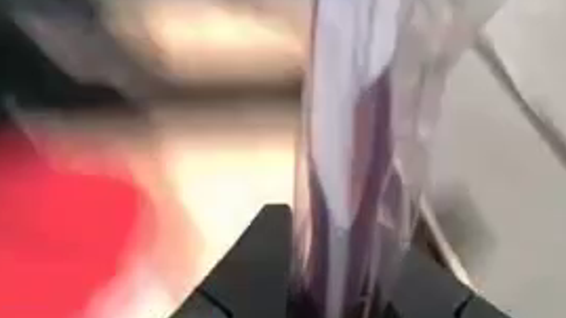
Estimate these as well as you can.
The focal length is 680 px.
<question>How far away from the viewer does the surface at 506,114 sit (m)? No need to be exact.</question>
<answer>I'd estimate 2.30 m.</answer>
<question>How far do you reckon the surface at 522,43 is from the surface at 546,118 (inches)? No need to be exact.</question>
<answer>It comes to 17 in.</answer>
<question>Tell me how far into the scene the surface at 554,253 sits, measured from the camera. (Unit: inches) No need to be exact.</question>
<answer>Roughly 76 in from the viewpoint.</answer>
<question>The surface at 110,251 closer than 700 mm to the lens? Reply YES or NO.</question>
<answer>YES.</answer>
